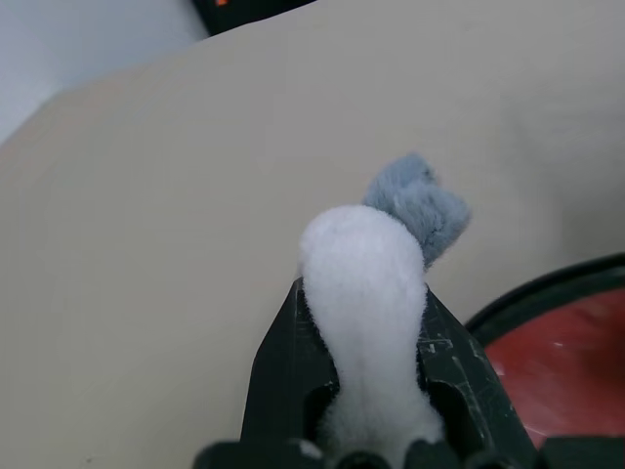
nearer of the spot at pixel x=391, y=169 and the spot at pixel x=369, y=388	spot at pixel x=369, y=388
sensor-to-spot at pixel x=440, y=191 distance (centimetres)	8.3
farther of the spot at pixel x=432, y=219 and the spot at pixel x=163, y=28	spot at pixel x=163, y=28
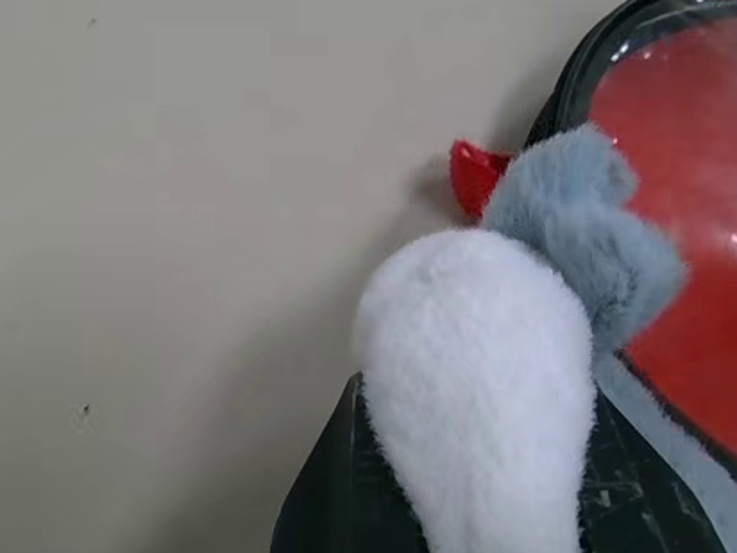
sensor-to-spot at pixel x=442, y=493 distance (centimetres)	6.0
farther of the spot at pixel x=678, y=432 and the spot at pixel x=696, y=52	spot at pixel x=696, y=52
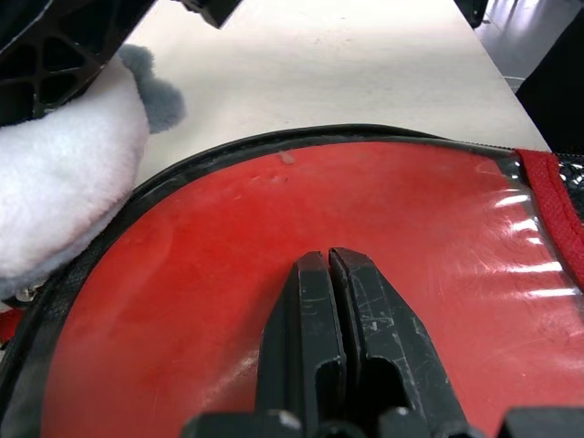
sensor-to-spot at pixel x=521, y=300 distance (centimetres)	10.4
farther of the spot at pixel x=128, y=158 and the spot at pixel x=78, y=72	spot at pixel x=128, y=158
